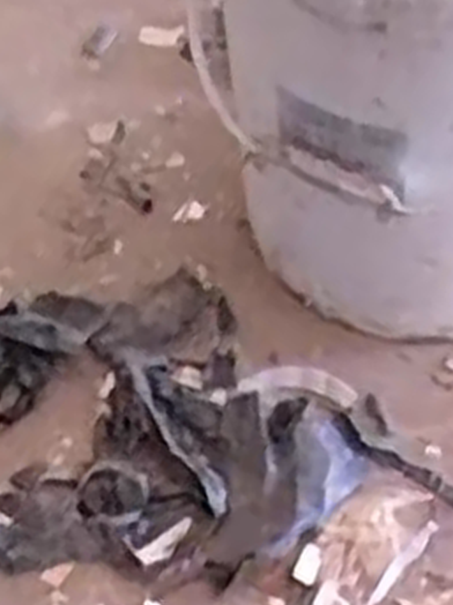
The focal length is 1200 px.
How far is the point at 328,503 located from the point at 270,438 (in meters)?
0.063

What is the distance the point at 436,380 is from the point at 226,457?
0.179m

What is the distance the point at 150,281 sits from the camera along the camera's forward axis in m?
0.978

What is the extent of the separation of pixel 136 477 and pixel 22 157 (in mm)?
357

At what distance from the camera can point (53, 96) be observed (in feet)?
3.691

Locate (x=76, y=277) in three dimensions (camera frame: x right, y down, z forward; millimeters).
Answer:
(-121, -20, 987)

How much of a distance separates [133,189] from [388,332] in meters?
0.255

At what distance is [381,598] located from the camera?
0.818m

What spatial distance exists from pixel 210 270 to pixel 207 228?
0.051 meters

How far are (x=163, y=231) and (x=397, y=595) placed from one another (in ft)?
1.177

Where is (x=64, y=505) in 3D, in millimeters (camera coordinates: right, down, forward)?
(-114, 143, 856)

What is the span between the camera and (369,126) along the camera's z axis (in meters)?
0.764

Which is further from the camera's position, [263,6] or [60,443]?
[60,443]

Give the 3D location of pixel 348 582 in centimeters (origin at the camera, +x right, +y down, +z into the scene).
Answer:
(8.4, 19.5, 82.5)

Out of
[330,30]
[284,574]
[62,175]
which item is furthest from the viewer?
[62,175]

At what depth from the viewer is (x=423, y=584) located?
82.0 centimetres

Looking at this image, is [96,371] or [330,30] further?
[96,371]

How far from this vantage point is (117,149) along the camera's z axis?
3.551 feet

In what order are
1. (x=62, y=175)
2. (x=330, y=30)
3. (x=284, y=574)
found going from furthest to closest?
(x=62, y=175)
(x=284, y=574)
(x=330, y=30)

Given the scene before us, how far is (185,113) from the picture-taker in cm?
108.5

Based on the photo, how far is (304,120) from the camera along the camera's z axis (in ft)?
2.609

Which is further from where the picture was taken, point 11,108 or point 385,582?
point 11,108

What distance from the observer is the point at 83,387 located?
0.930 meters
